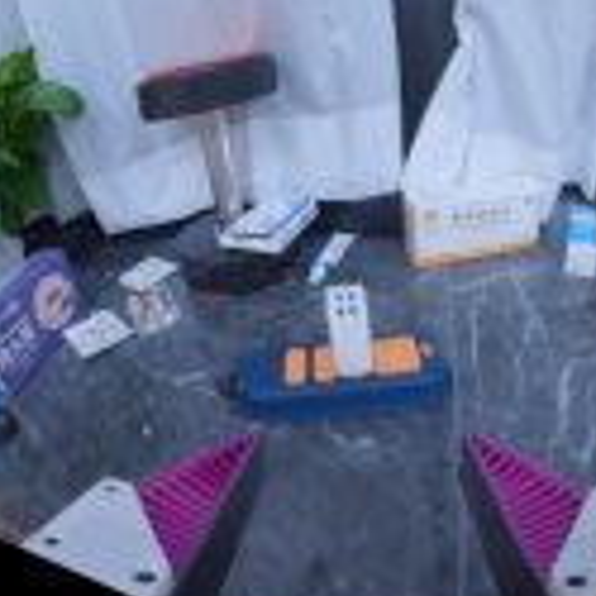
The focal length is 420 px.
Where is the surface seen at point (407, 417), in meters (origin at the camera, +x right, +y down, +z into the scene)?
(0.084, 0.095, 0.311)

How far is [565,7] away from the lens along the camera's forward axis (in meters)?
0.32

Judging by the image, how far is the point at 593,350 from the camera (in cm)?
31.8

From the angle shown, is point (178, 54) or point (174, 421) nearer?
point (174, 421)

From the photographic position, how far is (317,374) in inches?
12.73

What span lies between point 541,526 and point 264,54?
45.8 centimetres

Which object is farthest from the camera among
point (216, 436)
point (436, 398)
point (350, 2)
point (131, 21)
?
point (131, 21)

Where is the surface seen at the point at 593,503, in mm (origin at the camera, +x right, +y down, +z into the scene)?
(77, 58, 81)

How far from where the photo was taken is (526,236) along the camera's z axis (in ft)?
1.53

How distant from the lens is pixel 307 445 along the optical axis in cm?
30.7

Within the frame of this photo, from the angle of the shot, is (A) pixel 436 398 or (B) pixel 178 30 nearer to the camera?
(A) pixel 436 398

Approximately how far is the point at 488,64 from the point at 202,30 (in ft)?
1.16

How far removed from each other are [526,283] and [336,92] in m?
0.32

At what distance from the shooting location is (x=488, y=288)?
1.406 ft

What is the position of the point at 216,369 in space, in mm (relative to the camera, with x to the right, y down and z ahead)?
(-81, 69, 400)

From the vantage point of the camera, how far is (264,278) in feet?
1.62

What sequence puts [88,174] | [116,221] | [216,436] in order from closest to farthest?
[216,436] → [88,174] → [116,221]

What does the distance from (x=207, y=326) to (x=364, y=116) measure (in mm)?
299

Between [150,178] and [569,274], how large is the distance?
58.2 cm

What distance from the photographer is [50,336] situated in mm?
451

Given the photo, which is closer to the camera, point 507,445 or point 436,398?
point 507,445

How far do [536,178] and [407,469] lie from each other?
1.358 feet

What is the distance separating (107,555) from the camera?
0.240ft
